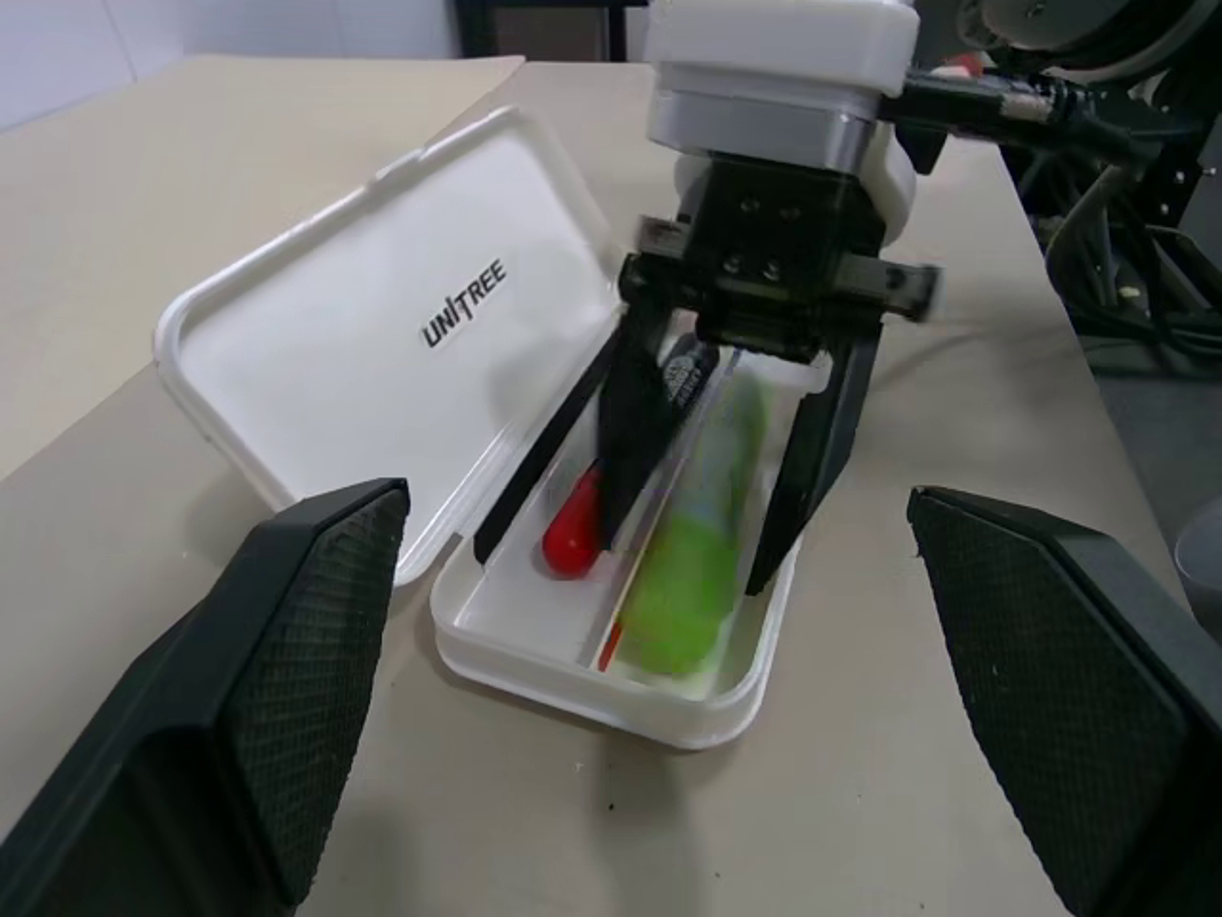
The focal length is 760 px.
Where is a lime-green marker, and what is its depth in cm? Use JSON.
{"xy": [695, 526], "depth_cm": 21.5}
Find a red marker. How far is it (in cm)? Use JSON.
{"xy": [573, 533], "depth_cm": 21.2}
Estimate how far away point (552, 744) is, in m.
0.176
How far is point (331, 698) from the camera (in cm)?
7.4
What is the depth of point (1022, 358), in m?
0.298
